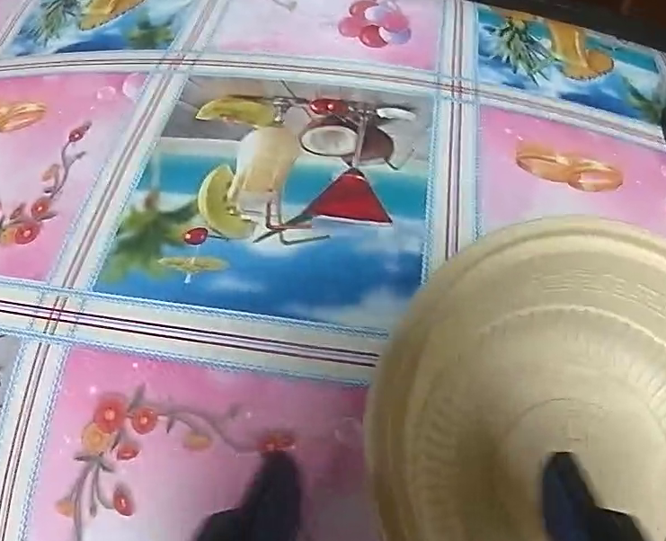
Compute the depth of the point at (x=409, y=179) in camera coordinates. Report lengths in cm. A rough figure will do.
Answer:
23 cm
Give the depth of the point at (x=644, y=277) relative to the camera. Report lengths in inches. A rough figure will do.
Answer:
6 in
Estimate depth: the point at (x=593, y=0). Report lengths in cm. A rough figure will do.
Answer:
88 cm
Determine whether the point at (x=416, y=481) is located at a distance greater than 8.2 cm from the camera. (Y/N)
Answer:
Y
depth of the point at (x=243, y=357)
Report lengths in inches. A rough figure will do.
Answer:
7 in
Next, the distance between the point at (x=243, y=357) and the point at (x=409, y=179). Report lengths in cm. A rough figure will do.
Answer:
10 cm
